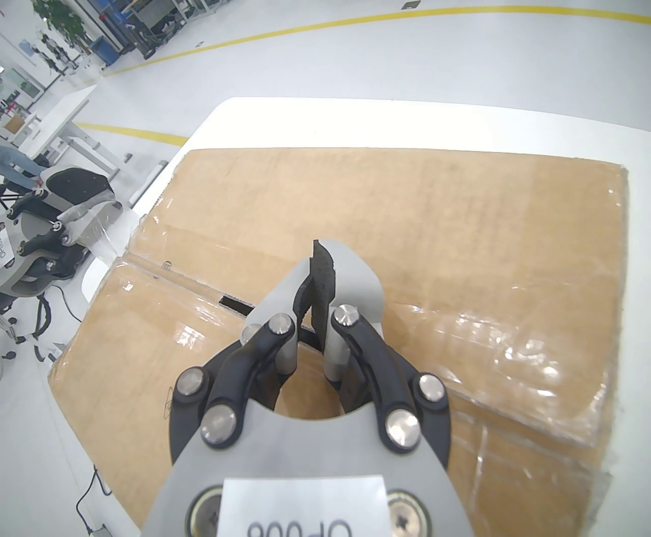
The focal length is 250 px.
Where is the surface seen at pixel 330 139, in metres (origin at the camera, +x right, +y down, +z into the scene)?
(0.028, -0.209, 0.411)

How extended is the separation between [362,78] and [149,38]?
470.9 cm

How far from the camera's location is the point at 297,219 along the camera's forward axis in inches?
5.97

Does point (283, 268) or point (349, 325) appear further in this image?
point (283, 268)

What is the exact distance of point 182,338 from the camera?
143mm

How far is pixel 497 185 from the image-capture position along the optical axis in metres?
0.11

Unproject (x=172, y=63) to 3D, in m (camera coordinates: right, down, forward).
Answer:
(-1.858, -2.627, 3.049)

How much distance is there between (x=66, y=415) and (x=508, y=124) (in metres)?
0.53

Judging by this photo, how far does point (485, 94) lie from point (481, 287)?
1.47m

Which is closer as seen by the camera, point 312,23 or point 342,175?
point 342,175

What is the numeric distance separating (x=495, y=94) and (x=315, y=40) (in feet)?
5.10

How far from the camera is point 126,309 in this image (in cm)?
17.2

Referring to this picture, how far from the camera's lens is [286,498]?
4.7 centimetres

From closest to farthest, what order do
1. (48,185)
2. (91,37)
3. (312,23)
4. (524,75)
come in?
(48,185) → (524,75) → (312,23) → (91,37)

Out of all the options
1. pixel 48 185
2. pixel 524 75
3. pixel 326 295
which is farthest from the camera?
pixel 524 75

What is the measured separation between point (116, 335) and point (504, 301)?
22.9 cm

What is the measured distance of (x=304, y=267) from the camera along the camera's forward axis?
0.12m

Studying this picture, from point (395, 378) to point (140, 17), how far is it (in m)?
6.13

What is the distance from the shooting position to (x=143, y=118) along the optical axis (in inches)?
100.45

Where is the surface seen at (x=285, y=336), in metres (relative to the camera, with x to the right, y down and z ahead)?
(-0.010, 0.025, 0.081)

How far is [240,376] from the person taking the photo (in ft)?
0.23

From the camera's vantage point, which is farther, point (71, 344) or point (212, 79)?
point (212, 79)

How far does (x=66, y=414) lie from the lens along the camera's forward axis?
0.15 m
